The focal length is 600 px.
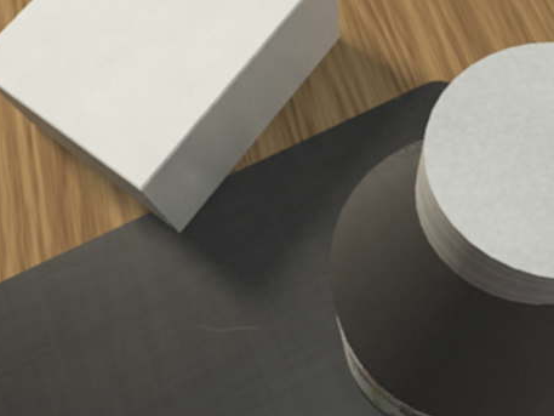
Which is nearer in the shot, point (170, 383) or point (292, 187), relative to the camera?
point (170, 383)

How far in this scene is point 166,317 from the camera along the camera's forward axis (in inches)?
9.33

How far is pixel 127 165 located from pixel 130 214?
0.05 m

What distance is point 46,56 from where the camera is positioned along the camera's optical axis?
23.1cm

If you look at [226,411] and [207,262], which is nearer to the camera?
[226,411]

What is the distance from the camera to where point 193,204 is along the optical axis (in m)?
0.24

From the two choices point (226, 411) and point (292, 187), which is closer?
point (226, 411)

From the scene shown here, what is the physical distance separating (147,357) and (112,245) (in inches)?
1.97

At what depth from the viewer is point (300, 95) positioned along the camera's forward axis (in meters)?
0.27

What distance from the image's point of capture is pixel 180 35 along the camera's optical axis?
226 mm

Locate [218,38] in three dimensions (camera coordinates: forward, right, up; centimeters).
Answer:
(22.3, -2.2, 6.3)

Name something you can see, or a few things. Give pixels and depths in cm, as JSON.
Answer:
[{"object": "bottle", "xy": [490, 235], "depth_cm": 6.6}, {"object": "box", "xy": [161, 74], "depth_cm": 22.0}]

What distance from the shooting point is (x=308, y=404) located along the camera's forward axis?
0.22 m

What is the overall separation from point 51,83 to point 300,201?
10.7 cm

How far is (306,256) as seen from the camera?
0.780 ft

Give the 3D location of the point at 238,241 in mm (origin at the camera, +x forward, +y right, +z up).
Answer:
(244, -16, -14)

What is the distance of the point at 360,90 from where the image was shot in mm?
262

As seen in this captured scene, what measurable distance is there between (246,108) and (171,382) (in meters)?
0.11
